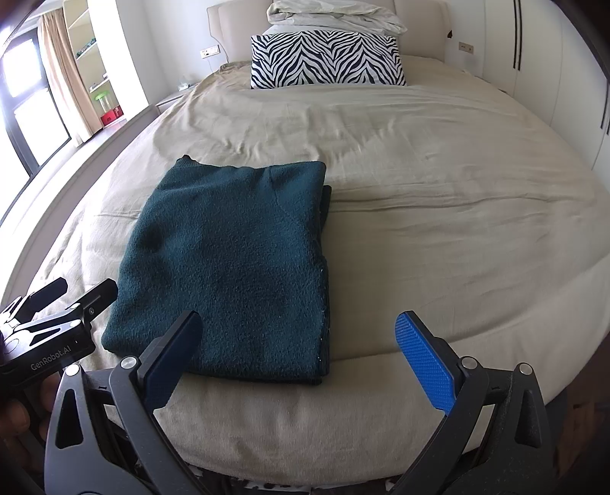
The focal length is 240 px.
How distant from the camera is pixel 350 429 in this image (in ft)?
0.38

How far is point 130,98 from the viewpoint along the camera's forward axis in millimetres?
1547

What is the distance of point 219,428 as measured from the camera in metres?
0.12

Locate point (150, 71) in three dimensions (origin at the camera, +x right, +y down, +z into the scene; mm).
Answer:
(-1501, -1729, 1510)

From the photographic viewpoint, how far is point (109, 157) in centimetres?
108.9

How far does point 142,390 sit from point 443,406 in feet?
0.33

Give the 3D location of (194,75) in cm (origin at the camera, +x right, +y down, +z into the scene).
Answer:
(-104.6, -166.6, 171.5)

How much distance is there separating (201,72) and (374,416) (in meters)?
2.58

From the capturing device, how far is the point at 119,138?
1151mm

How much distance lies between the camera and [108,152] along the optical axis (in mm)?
1070

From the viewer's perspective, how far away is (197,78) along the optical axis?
1737mm

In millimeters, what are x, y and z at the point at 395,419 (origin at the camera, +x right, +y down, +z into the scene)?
(64, 117, 113)

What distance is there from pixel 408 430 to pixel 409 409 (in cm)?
1.7

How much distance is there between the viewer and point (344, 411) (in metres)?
0.12

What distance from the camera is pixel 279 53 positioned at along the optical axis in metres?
0.43
